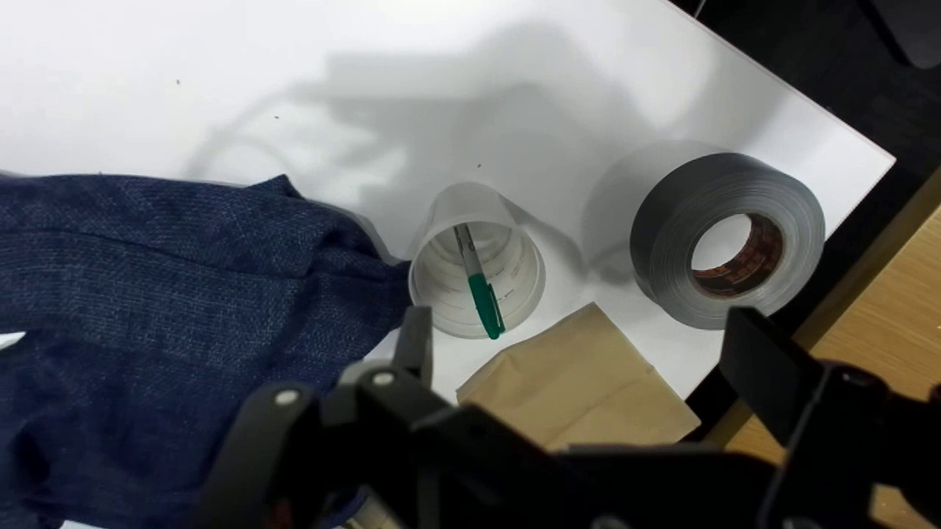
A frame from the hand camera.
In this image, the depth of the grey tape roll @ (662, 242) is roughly 17.0 inches.
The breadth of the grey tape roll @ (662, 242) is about 6.3 inches.
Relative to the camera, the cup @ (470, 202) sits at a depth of 14.9 inches.
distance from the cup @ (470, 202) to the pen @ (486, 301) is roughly 2.8 inches
